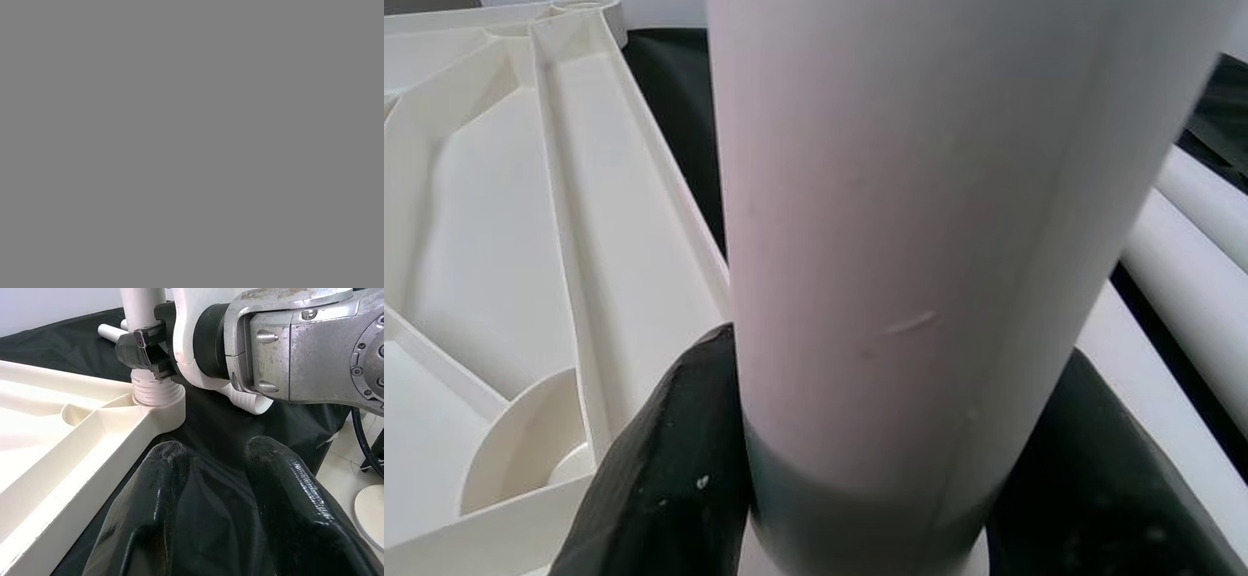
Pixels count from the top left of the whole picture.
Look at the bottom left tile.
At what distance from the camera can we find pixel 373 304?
91 millimetres

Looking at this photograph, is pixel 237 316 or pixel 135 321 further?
pixel 135 321

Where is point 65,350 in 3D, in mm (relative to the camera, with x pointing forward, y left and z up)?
(423, 233, 153)

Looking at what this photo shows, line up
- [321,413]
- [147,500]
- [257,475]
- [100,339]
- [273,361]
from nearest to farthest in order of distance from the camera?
1. [147,500]
2. [257,475]
3. [273,361]
4. [321,413]
5. [100,339]

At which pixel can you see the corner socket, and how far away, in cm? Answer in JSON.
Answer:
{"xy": [159, 405], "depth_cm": 24.4}

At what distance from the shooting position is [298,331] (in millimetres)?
105

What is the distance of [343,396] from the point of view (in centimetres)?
10.8

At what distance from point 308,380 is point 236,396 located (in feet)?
0.54

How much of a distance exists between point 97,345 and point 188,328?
0.36 metres

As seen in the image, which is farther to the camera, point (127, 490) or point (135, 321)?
point (135, 321)

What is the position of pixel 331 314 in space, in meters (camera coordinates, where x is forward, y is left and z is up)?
(0.098, -0.057, 0.050)

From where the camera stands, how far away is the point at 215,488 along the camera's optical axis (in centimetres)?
22.1

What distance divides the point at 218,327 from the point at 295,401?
5.9 centimetres

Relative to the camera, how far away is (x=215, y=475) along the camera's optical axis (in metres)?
0.23

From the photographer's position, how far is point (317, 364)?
107 mm

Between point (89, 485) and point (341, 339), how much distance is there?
6.67 inches

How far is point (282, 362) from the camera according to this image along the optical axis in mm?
116

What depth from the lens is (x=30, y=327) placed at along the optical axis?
1.710ft
